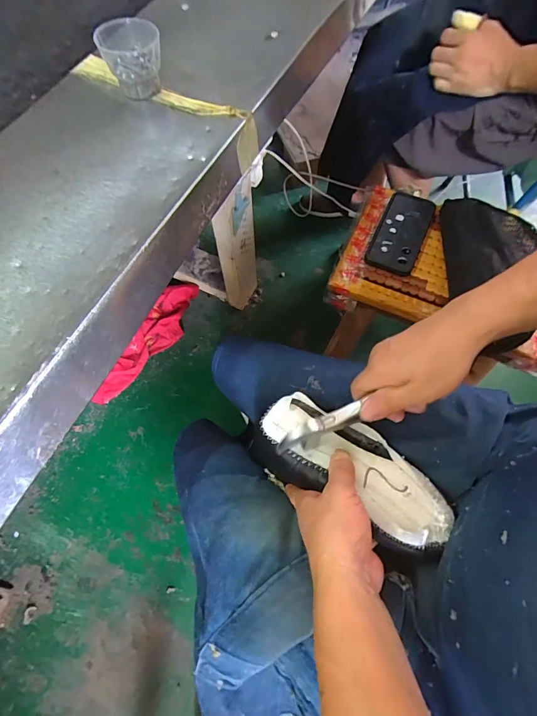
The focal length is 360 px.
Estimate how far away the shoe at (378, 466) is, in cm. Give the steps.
Edges: (262, 416), (450, 533)
Actual size parallel to the image plane ~ 21.8 cm
Size in pixels = sqrt((450 - 262)**2 + (533 - 416)**2) = 221 px
Depth = focal length * actual size / size in pixels = 360 * 21.8 / 221 = 35.5 cm
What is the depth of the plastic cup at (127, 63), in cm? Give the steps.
Edges: (135, 17), (135, 100)
Actual size parallel to the image plane ~ 9.0 cm
Size in pixels = 100 - 17 = 83 px
Depth = focal length * actual size / size in pixels = 360 * 9.0 / 83 = 39.0 cm
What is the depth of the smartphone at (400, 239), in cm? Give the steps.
Edges: (414, 196), (385, 271)
Actual size parallel to the image plane ~ 14.0 cm
Size in pixels = sqrt((414 - 385)**2 + (271 - 196)**2) = 80 px
Depth = focal length * actual size / size in pixels = 360 * 14.0 / 80 = 63.0 cm
